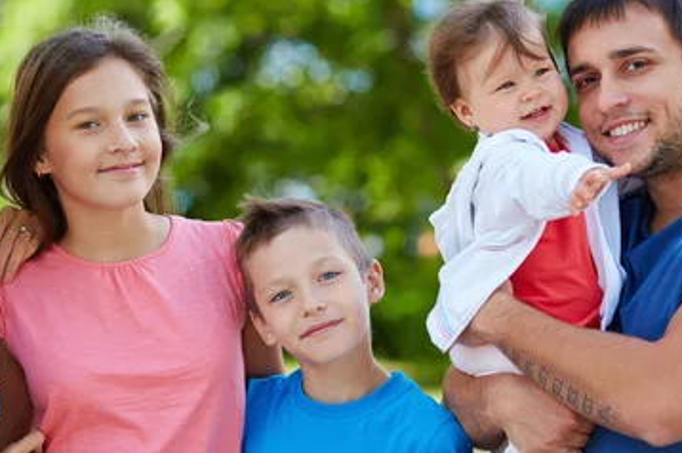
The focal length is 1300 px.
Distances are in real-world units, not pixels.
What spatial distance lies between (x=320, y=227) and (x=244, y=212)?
0.67 feet

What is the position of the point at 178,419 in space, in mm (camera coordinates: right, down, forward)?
(-368, 438, 2925)

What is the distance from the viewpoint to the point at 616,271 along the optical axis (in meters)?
2.96

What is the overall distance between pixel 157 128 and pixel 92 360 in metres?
0.62

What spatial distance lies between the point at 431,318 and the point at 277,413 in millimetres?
435

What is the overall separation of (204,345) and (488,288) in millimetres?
663

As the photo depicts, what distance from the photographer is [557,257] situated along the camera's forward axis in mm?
2987

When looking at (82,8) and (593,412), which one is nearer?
(593,412)

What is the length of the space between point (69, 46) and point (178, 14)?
11.0 metres

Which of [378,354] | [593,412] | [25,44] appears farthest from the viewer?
[378,354]

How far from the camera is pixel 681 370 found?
2630mm

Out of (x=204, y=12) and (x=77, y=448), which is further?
(x=204, y=12)

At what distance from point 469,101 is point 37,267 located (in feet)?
3.68

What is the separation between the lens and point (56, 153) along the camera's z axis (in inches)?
121

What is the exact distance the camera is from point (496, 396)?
296 centimetres

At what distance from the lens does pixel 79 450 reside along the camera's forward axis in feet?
9.64

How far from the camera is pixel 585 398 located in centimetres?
273

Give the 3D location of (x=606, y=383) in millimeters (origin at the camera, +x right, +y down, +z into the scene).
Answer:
(542, 321, 2683)

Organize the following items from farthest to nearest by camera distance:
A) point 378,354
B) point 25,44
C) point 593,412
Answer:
1. point 378,354
2. point 25,44
3. point 593,412

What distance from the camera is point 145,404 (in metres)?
2.92

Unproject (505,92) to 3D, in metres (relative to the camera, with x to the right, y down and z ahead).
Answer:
(0.39, -0.32, 3.13)

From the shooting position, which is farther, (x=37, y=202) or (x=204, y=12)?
(x=204, y=12)

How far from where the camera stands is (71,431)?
294 cm
